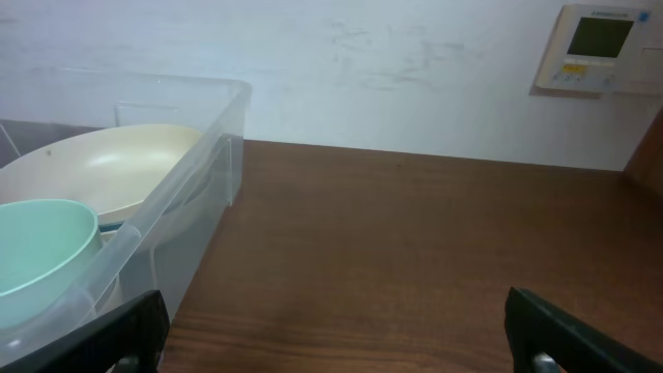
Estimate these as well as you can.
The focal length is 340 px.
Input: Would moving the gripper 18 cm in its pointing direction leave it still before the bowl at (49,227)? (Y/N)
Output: N.
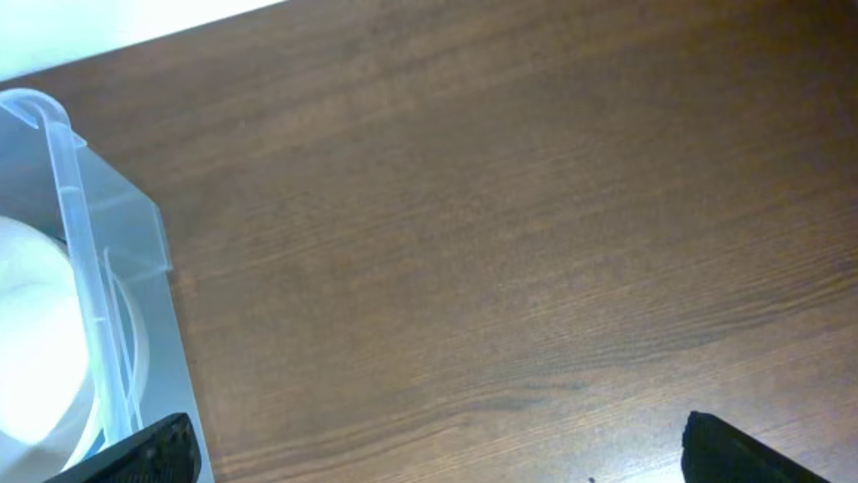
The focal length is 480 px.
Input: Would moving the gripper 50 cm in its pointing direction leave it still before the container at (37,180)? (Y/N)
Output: N.
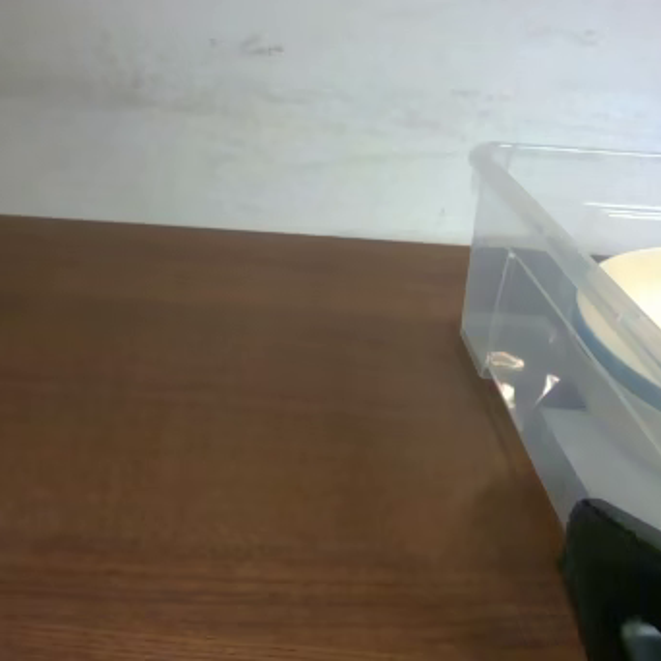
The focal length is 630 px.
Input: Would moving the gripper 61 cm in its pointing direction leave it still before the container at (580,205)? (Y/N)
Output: N.
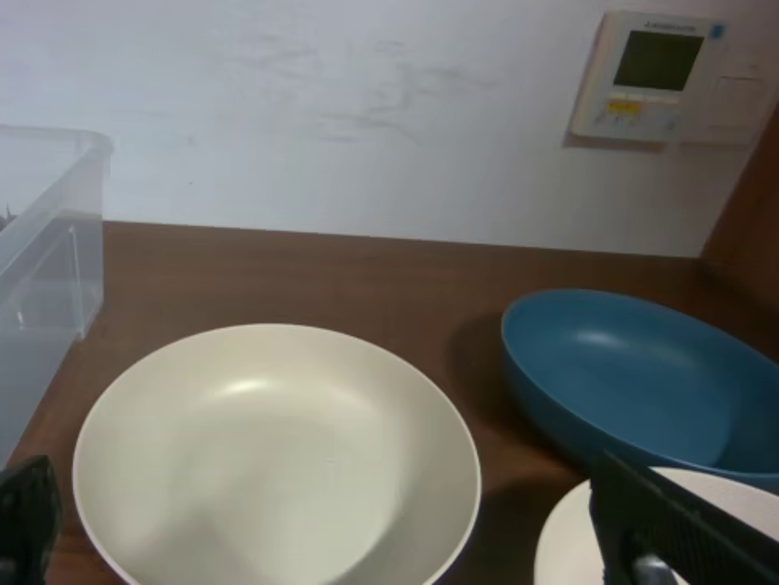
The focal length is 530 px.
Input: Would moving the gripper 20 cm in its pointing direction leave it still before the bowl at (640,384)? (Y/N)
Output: Y.
